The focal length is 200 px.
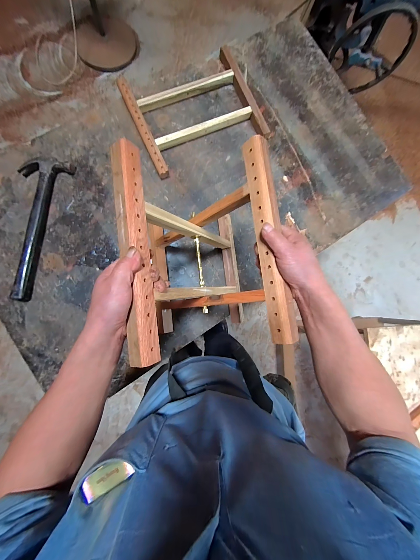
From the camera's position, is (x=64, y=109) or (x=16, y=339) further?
(x=64, y=109)

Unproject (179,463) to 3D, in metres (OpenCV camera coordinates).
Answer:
(-0.032, 0.193, 0.214)

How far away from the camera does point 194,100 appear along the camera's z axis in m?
0.655

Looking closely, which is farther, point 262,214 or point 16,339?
point 16,339

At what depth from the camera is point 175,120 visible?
0.647 m

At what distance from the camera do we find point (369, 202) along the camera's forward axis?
69.3cm

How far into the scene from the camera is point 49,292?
568 mm

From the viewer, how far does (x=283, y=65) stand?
2.293 feet

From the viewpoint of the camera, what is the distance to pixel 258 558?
0.459ft

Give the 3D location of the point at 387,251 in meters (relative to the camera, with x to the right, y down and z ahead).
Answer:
(1.257, -0.202, 1.439)

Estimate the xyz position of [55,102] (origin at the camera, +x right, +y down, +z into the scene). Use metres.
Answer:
(-0.977, -1.129, 1.290)

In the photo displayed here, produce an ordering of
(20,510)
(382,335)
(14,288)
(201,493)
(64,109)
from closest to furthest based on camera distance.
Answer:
(201,493)
(20,510)
(14,288)
(382,335)
(64,109)

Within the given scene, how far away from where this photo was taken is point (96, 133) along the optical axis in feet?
2.033

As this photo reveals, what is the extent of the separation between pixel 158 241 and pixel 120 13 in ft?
6.136

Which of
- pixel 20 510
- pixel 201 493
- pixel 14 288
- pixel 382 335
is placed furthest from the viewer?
pixel 382 335

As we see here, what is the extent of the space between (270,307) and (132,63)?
1.934m

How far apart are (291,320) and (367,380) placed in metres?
0.120

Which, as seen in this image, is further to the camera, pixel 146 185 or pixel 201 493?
pixel 146 185

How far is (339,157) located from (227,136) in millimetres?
391

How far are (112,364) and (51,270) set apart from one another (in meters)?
0.453

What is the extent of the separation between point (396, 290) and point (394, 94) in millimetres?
1491

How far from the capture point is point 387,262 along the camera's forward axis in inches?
56.41

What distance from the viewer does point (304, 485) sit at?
0.198 metres
